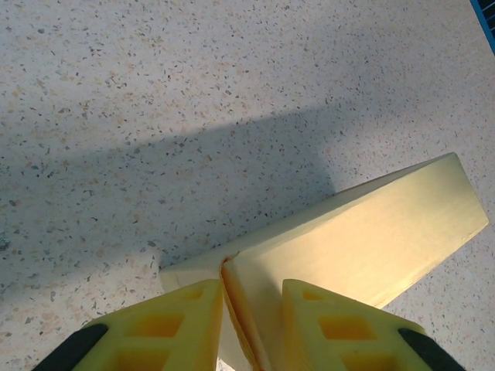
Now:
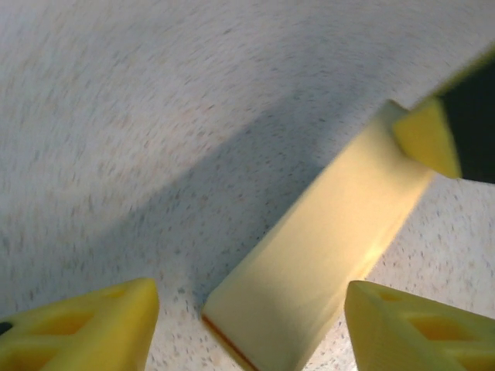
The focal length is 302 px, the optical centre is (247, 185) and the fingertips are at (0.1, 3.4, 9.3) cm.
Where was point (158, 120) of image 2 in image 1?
[190, 57]
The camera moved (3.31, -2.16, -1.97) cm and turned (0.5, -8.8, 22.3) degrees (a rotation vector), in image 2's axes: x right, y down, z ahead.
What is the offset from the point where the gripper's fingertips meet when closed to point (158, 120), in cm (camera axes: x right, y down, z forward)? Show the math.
Same point in image 1: (190, 57)
Lens distortion: small
Corrected for the turn = (190, 57) rotated by (-0.5, 8.8, -22.3) degrees = (194, 85)
Parallax in x = 194 - 158 = 36 px
Pixels from centre = 194 - 247 = -53 px
Depth = (focal length * move right - pixels from centre * move ahead) / parallax = (302 * 3.31 - (-53) * (-1.97)) / 36 = (999.62 - 104.41) / 36 = 895.21 / 36 = 24.9 cm
Right of the camera = (x - centre x) * depth / focal length = (158 - 247) * 24.9 / 302 = -7.3 cm
Down from the camera = (y - centre y) * depth / focal length = (120 - 185) * 24.9 / 302 = -5.4 cm
Offset = (right, down, depth) - fingertips = (-7.3, -5.4, 24.9) - (0.1, 3.4, 9.3) = (-7.4, -8.8, 15.6) cm
Would closing now pinch that exact spot? no
